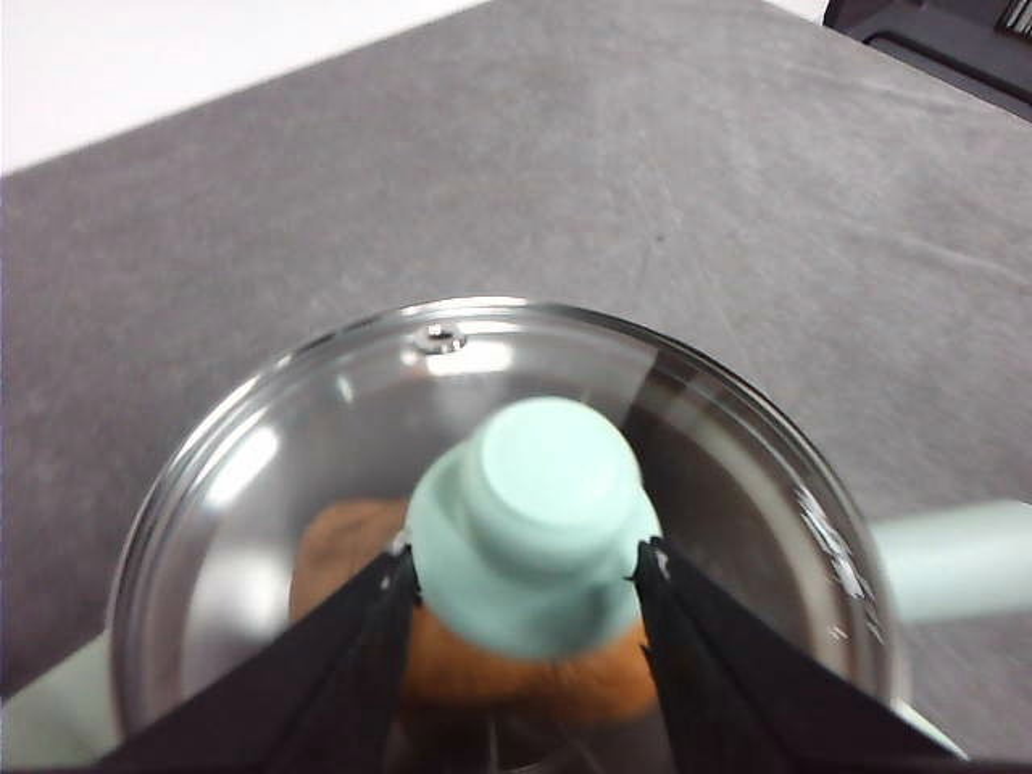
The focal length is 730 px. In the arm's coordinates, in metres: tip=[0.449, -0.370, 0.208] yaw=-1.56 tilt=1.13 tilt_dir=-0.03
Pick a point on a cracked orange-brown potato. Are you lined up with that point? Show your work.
Cracked orange-brown potato: at (603, 684)
Where the gripper would land if lowered straight down: (527, 535)
Offset right in the picture ≈ 0.017 m
Offset up in the picture ≈ -0.013 m
Picture right, in the arm's axes = (cos(yaw), sin(yaw)) = (cos(-1.56), sin(-1.56)) = (0.011, -1.000)
Picture up, in the arm's axes = (-sin(yaw), cos(yaw)) = (1.000, 0.011)
Move = offset right × picture right + offset up × picture up = 0.017 × (0.011, -1.000) + (-0.013) × (1.000, 0.011) = (-0.013, -0.017) m
Goal = tip + move = (0.449, -0.370) + (-0.013, -0.017) = (0.436, -0.387) m
Length of the move = √((-0.013)² + (-0.017)²) = 0.021 m
Lined up (within 0.02 m)? 0.021 ≥ 0.02, so no
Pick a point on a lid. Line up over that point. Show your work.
Lid: at (345, 418)
Where the gripper would land if lowered straight down: (527, 535)
Offset right in the picture ≈ -0.043 m
Offset up in the picture ≈ 0.048 m
Picture right, in the arm's axes = (cos(yaw), sin(yaw)) = (cos(-1.56), sin(-1.56)) = (0.011, -1.000)
Picture up, in the arm's axes = (-sin(yaw), cos(yaw)) = (1.000, 0.011)
Move = offset right × picture right + offset up × picture up = -0.043 × (0.011, -1.000) + 0.048 × (1.000, 0.011) = (0.048, 0.044) m
Goal = tip + move = (0.449, -0.370) + (0.048, 0.044) = (0.497, -0.326) m
Length of the move = √(0.048² + 0.044²) = 0.065 m
Already lined up (within 0.02 m)? 0.065 ≥ 0.02, so no
